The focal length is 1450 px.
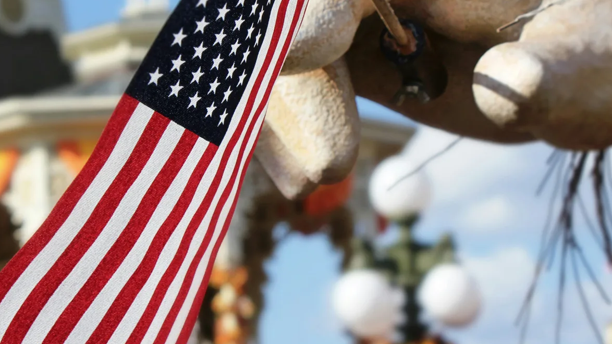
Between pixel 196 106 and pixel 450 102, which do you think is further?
pixel 450 102

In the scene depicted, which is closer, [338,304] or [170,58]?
[170,58]

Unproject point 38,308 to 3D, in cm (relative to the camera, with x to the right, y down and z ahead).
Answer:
(-34, 17, 185)

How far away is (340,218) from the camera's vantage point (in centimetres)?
1344

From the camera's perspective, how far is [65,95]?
13.2m

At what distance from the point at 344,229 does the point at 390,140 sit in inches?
37.4

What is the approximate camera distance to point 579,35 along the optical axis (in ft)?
7.67

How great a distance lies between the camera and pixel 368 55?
2.45m

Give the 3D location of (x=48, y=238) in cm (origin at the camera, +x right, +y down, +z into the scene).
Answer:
(-33, 9, 187)

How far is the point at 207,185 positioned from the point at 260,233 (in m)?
11.3

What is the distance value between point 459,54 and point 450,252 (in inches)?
178

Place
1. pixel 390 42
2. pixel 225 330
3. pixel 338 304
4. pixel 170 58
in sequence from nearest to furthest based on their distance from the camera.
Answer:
pixel 170 58 < pixel 390 42 < pixel 338 304 < pixel 225 330

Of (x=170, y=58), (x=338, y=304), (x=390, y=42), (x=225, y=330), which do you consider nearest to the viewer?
(x=170, y=58)

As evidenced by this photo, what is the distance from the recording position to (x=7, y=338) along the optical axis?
5.95 feet

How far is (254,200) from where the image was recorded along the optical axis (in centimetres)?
1229

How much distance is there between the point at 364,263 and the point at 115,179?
512 cm

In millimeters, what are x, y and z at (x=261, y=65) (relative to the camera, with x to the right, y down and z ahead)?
(-61, -148, 2014)

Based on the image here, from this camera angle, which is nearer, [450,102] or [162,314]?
[162,314]

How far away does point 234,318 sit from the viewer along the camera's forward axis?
36.5ft

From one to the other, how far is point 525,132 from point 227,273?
8.95m

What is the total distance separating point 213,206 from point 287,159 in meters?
0.34

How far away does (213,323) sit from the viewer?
31.0ft

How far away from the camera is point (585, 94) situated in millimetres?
2314
